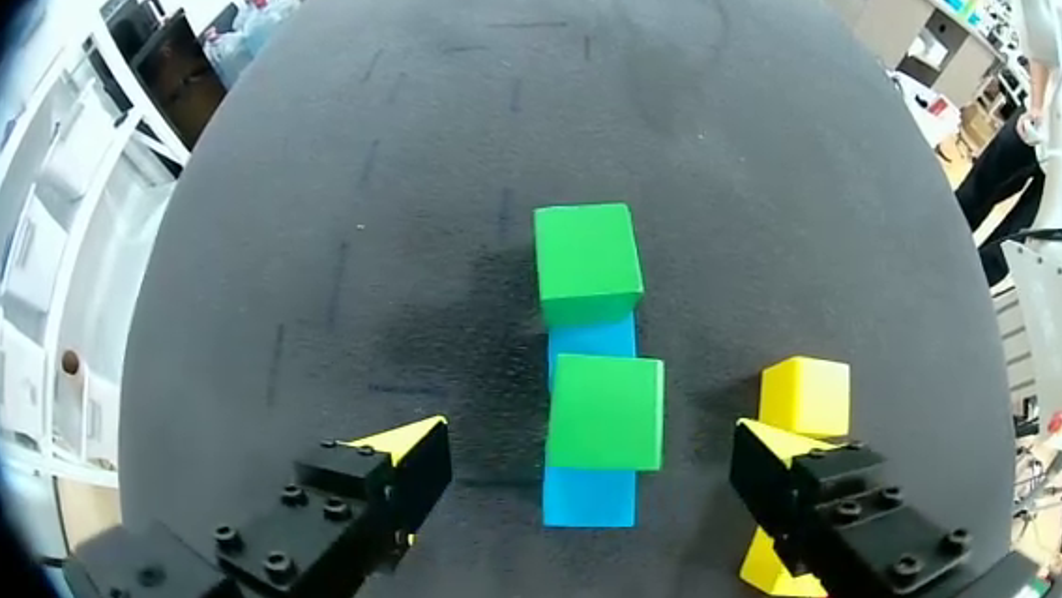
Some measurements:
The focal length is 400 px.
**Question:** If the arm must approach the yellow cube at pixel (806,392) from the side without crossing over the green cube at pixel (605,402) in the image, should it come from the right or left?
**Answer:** right

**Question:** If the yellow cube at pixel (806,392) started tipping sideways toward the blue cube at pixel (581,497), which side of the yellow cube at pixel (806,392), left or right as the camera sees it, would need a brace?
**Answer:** left

